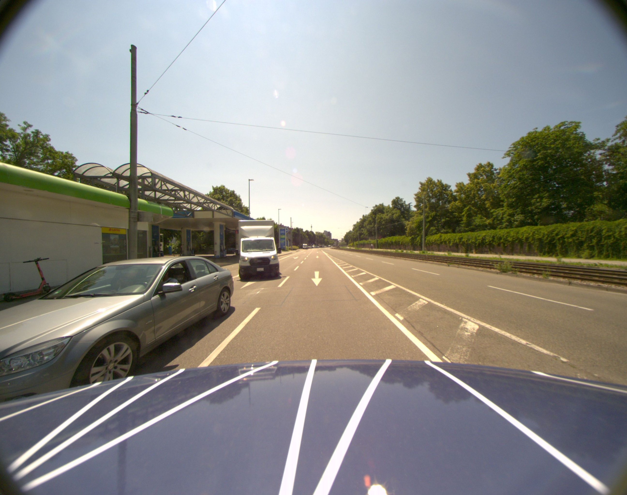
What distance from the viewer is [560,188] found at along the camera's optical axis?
80.1 ft

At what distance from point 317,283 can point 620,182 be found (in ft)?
94.5

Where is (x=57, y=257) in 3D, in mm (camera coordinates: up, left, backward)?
(-274, 9780, -8367)

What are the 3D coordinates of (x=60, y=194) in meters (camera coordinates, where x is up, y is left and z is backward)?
(1.88, 8.64, -7.47)

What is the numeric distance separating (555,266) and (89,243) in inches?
1037

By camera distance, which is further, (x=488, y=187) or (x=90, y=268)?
(x=488, y=187)

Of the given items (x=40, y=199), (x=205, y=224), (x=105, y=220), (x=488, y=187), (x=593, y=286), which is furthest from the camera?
(x=488, y=187)

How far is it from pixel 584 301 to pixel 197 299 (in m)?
9.99

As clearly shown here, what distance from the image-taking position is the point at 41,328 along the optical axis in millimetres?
2346

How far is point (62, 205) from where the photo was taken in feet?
27.9

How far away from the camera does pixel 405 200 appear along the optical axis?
75810 millimetres

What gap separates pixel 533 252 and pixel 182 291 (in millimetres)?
29805

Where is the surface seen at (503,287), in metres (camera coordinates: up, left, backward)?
(-1.41, -7.08, -8.25)

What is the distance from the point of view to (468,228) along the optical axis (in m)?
33.1

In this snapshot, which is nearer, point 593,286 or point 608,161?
point 593,286

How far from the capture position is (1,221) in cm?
687

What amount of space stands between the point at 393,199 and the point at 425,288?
75963 mm

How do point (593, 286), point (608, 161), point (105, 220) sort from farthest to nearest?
point (608, 161) > point (105, 220) > point (593, 286)

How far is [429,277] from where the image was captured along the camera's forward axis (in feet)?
36.5

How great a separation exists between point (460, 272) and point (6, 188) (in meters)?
18.6

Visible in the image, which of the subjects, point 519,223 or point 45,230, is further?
point 519,223

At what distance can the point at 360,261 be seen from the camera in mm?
21958

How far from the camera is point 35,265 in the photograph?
7705mm
